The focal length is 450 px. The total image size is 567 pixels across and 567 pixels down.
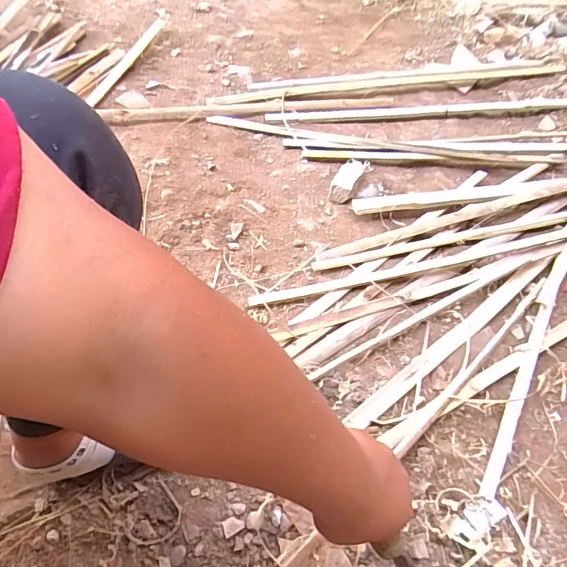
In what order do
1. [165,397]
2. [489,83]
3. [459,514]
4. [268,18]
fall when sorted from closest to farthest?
1. [165,397]
2. [459,514]
3. [489,83]
4. [268,18]

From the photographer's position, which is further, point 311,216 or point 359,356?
point 311,216

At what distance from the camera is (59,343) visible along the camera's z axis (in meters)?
0.173

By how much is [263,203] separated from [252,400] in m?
0.683

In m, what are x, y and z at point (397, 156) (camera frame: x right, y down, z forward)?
(0.251, -0.280, 0.991)

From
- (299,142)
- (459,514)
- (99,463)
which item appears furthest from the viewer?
(299,142)

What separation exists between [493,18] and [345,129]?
0.800 m

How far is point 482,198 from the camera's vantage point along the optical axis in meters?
0.890

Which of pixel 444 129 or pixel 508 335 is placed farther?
pixel 444 129

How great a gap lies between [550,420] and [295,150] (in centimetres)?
68.2

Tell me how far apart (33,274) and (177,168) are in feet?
2.586

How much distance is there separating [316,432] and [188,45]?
121.6 cm

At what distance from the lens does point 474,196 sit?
35.27 inches

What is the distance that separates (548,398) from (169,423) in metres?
0.681

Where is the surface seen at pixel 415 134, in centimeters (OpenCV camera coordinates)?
(31.1, -35.0, 105.6)

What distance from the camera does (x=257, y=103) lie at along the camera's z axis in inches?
41.07

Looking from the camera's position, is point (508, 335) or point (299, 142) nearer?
point (508, 335)

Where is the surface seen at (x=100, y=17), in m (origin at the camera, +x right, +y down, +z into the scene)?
(-0.520, -0.757, 1.278)

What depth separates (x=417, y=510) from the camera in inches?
23.10

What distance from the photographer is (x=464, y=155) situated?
0.996 m

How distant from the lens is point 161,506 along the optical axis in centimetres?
54.1

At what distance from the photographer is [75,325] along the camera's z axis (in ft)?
0.571

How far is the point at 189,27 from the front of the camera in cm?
128.3
